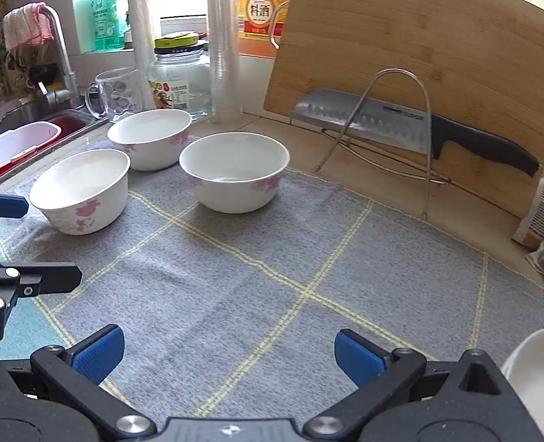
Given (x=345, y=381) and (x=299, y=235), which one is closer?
(x=345, y=381)

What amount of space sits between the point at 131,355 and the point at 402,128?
33.9 centimetres

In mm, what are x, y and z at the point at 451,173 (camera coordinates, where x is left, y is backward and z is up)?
(-199, -319, 56)

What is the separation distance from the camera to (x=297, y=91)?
1.283ft

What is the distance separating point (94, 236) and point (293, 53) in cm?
32.4

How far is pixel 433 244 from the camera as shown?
1.025 ft

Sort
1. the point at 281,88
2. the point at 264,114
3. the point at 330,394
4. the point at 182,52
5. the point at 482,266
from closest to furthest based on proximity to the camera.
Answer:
the point at 330,394 → the point at 482,266 → the point at 281,88 → the point at 182,52 → the point at 264,114

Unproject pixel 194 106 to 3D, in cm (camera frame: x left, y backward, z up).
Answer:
(12.3, -50.7, 19.2)

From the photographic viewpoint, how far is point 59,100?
59.8cm

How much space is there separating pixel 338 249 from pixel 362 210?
72mm

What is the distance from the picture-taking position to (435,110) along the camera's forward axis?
313 millimetres

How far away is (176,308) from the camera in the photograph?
9.37 inches

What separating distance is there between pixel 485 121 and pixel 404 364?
322 mm

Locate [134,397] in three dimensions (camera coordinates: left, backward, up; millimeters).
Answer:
(88, -176, -115)

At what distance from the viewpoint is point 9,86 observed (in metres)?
0.874

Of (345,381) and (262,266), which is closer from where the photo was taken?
(345,381)

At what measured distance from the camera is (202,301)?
0.802 feet

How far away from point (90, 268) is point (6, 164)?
1.181 feet

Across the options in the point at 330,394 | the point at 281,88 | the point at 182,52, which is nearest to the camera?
the point at 330,394

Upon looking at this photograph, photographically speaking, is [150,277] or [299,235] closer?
[150,277]

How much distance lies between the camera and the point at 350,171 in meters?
0.412

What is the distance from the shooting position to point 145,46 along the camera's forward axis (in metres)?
0.501

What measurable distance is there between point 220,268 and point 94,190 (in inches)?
7.32
